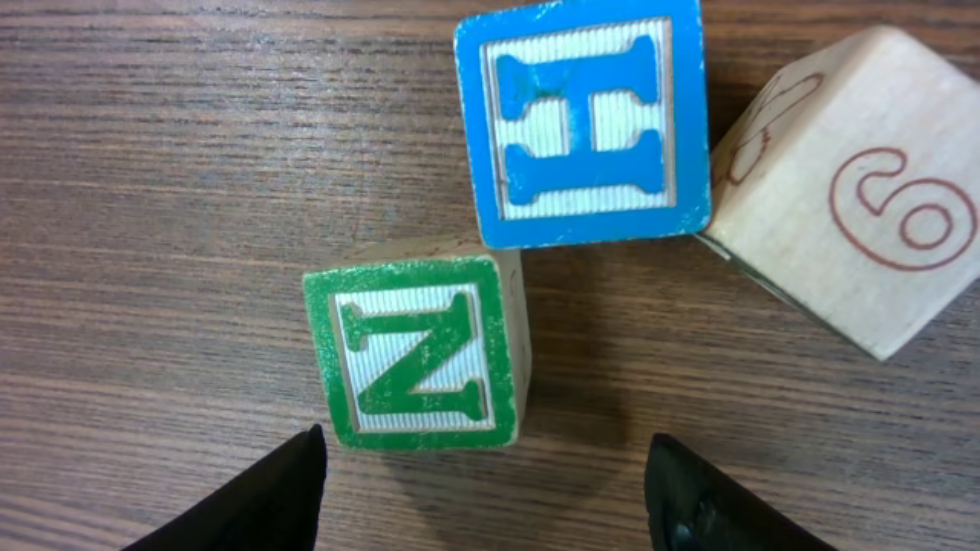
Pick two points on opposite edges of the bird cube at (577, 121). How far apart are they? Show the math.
Physical size ≈ 2.9 cm
Edge pixels: (467, 131), (705, 111)
Size in pixels = √((705 - 467)² + (131 - 111)²) = 239 px
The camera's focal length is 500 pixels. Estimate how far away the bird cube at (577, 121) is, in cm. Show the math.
Distance = focal length · physical size / size in pixels = 500 · 2.9 / 239 = 6.1 cm
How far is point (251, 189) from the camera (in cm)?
10.4
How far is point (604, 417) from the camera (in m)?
0.103
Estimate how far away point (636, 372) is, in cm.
10.0
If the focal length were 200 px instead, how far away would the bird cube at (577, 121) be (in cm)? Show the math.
Distance = focal length · physical size / size in pixels = 200 · 2.9 / 239 = 2.4 cm
